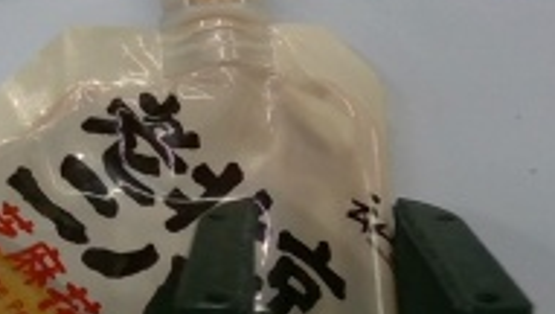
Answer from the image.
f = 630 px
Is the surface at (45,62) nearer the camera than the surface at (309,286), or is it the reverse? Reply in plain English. I'd say the surface at (309,286).
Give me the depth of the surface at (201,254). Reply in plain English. Its depth is about 8.1 centimeters.
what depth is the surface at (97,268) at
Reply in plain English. It's about 8.8 centimeters away.
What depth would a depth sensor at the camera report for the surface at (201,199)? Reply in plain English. Roughly 9.6 centimeters from the viewpoint.
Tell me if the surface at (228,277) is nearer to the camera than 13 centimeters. yes
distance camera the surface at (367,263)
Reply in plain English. Looks like 9.2 centimeters.
